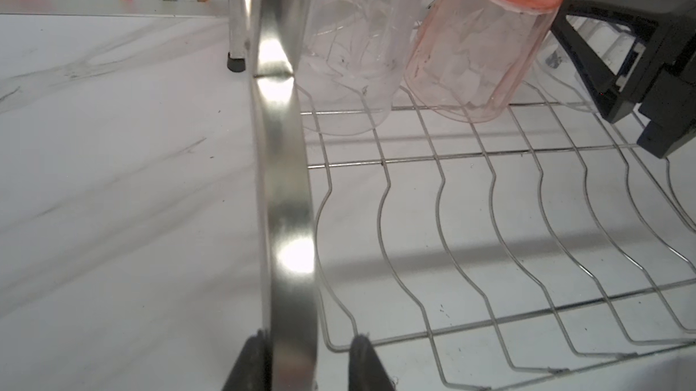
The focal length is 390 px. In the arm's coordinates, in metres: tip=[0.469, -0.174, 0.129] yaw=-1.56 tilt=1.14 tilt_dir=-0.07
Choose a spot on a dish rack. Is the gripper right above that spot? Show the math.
Dish rack: at (522, 253)
Where the gripper would land: (305, 363)
Error right in the image: about 0.167 m
Error up in the image: about 0.084 m
Image right, in the arm's axes = (cos(yaw), sin(yaw)) = (cos(-1.56), sin(-1.56)) = (0.011, -1.000)
Image up, in the arm's axes = (-sin(yaw), cos(yaw)) = (1.000, 0.011)
Move = error right * image right + error up * image up = 0.167 * (0.011, -1.000) + 0.084 * (1.000, 0.011) = (0.086, -0.166) m
Target = tip + move = (0.469, -0.174) + (0.086, -0.166) = (0.555, -0.340) m
Length of the move = sqrt(0.086^2 + (-0.166)^2) = 0.187 m
Lined up (within 0.02 m)? 0.187 >= 0.02, so no
